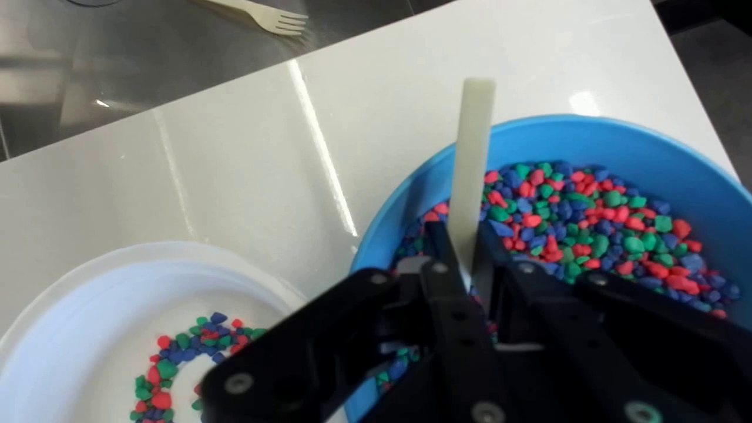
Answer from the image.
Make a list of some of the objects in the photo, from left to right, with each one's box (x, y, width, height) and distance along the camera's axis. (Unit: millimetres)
1. white bowl: [0, 242, 305, 181], 195 mm
2. colored pebble: [130, 312, 136, 111], 219 mm
3. beige fork: [207, 0, 101, 36], 425 mm
4. blue bowl: [345, 115, 407, 307], 173 mm
5. colored pebble: [395, 162, 346, 155], 191 mm

